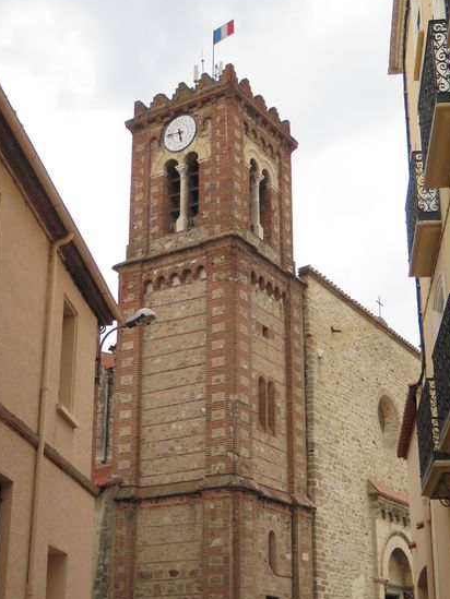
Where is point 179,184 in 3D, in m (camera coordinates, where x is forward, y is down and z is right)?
(30.87, -3.78, -1.51)

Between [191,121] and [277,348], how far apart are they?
8335 mm

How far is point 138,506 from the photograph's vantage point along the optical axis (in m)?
25.4

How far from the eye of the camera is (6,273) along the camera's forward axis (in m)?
10.3

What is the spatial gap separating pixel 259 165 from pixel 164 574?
14.1 m

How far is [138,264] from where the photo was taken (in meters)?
29.1

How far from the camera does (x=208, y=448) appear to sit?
82.2 ft

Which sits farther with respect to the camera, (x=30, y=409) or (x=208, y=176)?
(x=208, y=176)

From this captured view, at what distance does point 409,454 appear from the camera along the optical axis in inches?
682

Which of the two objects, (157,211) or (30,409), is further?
(157,211)

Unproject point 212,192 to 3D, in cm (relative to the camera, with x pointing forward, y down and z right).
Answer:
(2912, -333, -40)

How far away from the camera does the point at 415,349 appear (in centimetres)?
3817

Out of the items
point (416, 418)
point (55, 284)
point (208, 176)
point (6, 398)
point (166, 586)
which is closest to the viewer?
point (6, 398)

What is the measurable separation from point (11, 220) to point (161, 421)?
53.5 ft

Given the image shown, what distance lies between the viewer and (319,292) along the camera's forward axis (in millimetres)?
31366

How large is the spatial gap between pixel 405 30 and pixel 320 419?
50.8 feet

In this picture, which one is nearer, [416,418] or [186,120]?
[416,418]

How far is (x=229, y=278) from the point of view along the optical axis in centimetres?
2699

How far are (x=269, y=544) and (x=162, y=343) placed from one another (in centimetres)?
677

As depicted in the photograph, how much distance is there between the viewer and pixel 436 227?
11739 mm

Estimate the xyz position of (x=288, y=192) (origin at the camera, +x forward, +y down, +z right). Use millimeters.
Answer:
(32022, -3660, 2205)

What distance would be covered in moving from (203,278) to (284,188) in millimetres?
6034

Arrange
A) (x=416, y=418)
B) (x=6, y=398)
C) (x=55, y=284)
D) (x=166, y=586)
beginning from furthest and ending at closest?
(x=166, y=586), (x=416, y=418), (x=55, y=284), (x=6, y=398)
